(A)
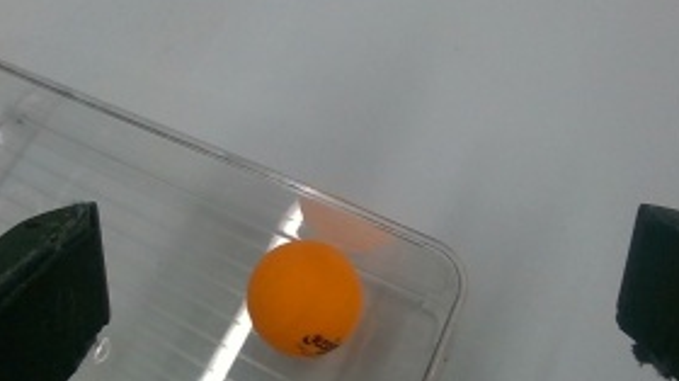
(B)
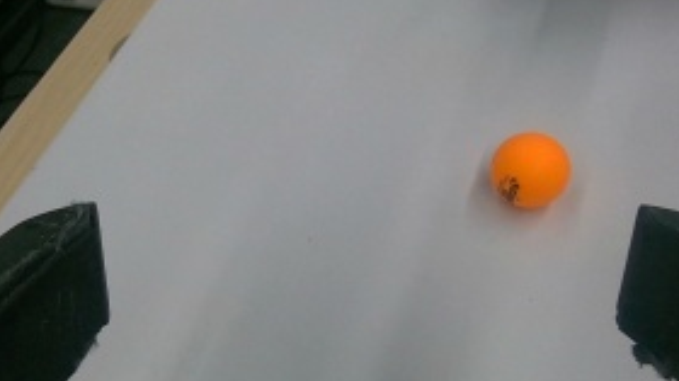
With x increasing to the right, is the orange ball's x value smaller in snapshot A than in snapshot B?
yes
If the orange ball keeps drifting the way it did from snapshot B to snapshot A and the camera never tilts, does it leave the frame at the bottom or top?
bottom
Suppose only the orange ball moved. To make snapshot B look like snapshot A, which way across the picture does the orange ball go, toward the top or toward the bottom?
toward the bottom
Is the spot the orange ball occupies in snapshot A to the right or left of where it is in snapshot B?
left
